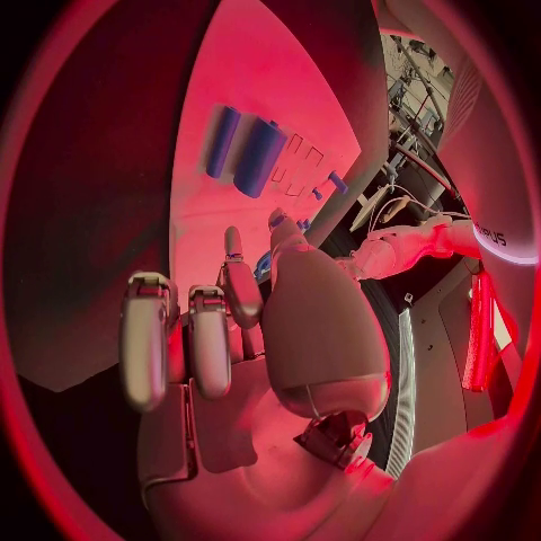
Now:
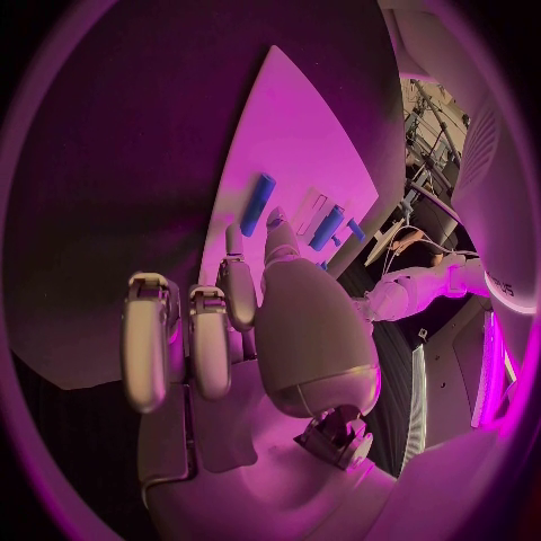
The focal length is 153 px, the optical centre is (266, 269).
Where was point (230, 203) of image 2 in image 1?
[194, 143]
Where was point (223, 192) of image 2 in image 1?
[185, 130]
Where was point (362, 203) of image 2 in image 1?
[343, 156]
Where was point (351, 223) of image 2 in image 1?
[332, 176]
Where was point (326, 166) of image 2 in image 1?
[300, 106]
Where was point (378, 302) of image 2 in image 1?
[364, 259]
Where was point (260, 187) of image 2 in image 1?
[225, 121]
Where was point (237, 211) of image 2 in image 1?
[202, 152]
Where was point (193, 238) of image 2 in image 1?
[157, 188]
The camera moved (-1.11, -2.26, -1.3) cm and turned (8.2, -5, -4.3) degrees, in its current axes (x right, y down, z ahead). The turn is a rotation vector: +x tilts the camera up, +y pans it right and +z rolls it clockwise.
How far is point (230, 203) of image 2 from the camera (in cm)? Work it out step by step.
Match in image 1: (194, 143)
Lens distortion: too large to triangulate
Depth by eye ≈ 12.5 cm
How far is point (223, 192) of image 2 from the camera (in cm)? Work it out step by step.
Match in image 1: (185, 130)
Lens distortion: too large to triangulate
Depth by eye ≈ 11.4 cm
